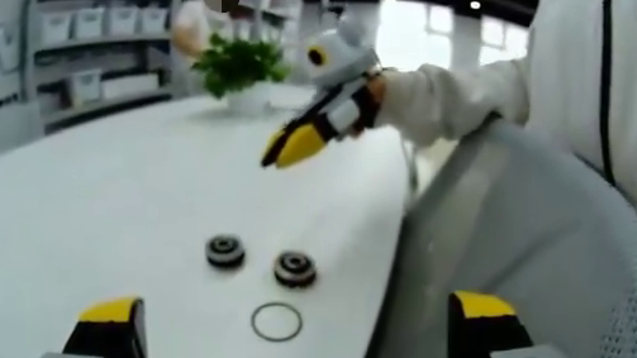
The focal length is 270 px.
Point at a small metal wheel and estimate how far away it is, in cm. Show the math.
Position in the image: (223, 249)
Opposite edges: (205, 251), (245, 251)
Apparent size = 245 - 205 = 40 px
True size: about 4.2 cm
Distance = focal length * true size / apparent size = 270 * 4.2 / 40 = 28.4 cm
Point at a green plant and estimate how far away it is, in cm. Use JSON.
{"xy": [231, 66], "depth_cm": 85.1}
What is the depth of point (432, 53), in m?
4.086
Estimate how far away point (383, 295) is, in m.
0.242
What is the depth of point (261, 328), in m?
0.203
